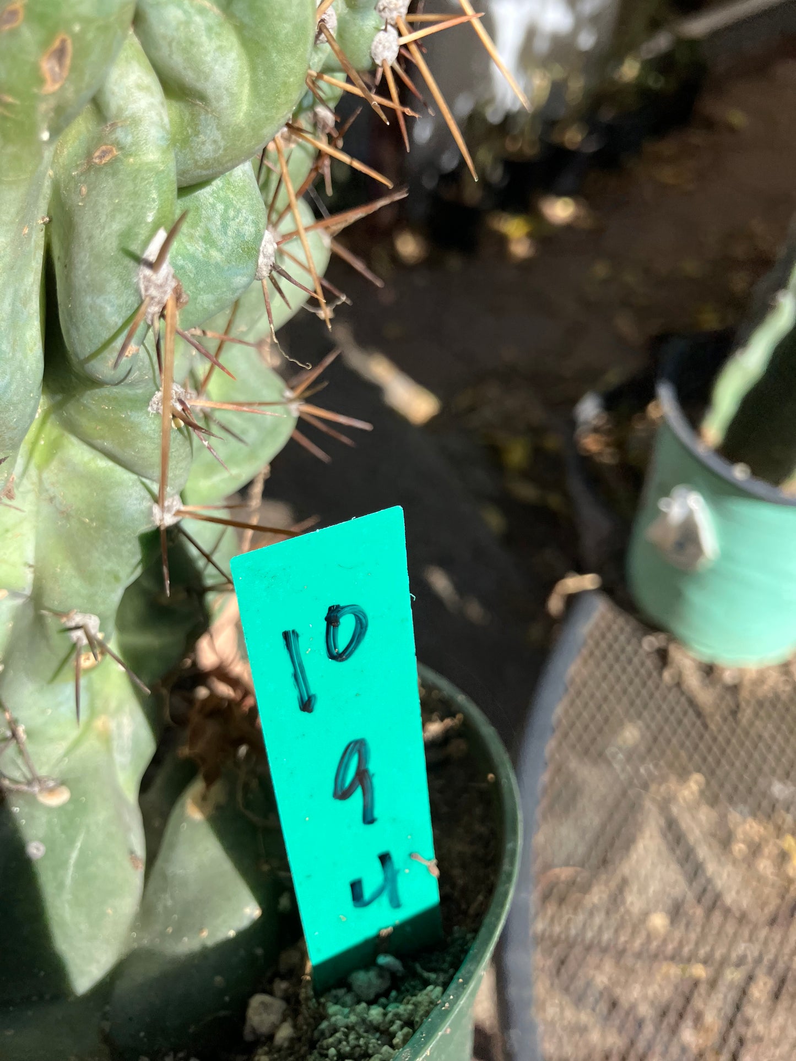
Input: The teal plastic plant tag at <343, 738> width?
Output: 2.8 cm
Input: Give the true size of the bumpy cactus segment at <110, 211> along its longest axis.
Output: 4.7 cm
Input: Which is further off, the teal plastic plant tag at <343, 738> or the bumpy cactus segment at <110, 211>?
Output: the teal plastic plant tag
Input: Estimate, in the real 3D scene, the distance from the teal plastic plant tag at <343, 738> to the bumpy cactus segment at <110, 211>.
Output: 10.3 cm
